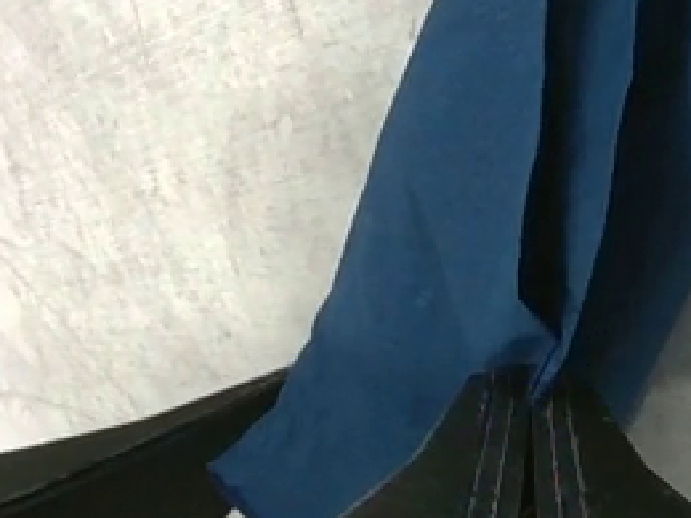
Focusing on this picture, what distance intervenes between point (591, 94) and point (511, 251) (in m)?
0.02

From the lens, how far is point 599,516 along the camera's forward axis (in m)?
0.09

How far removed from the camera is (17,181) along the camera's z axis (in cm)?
37.8

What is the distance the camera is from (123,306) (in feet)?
1.13

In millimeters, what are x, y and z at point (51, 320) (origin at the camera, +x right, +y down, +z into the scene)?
(-103, 22, 399)

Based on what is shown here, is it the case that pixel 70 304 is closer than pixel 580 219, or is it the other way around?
pixel 580 219

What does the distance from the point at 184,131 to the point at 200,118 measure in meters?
0.01

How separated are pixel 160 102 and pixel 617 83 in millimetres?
176

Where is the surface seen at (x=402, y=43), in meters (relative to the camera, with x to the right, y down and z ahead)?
(0.011, -0.039, 0.193)

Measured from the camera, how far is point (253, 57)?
0.23 meters

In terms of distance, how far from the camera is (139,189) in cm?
30.3

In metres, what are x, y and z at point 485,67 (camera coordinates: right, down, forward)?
(0.017, -0.023, 0.127)

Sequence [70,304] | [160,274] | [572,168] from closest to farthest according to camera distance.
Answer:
[572,168], [160,274], [70,304]

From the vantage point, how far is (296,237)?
24.6cm

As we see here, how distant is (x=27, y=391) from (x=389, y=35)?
1.005ft

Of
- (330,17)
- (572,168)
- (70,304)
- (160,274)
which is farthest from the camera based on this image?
(70,304)

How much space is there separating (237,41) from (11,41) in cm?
12.9

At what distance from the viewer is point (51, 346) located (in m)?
0.41

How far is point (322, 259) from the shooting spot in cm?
24.0

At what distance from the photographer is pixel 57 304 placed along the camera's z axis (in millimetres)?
391

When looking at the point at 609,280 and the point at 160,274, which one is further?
the point at 160,274

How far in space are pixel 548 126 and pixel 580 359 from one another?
3.3 cm
